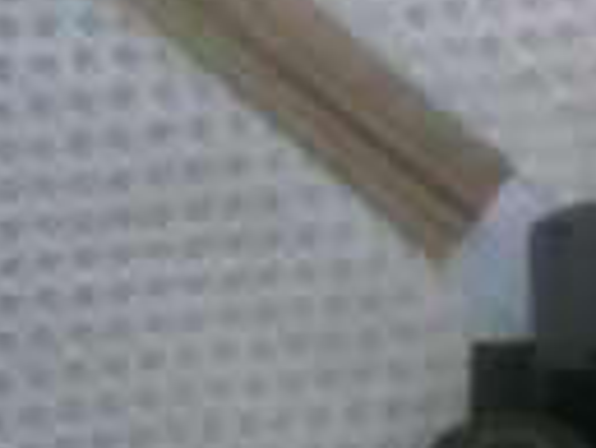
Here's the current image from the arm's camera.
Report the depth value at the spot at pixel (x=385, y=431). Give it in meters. It's roughly 0.106 m from the lens.
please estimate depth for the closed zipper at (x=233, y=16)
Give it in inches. Estimated at 4.7 in.
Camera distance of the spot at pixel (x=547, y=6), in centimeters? 10.8 cm, roughly.
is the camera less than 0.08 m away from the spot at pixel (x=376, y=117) No.
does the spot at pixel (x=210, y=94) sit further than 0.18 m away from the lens No.
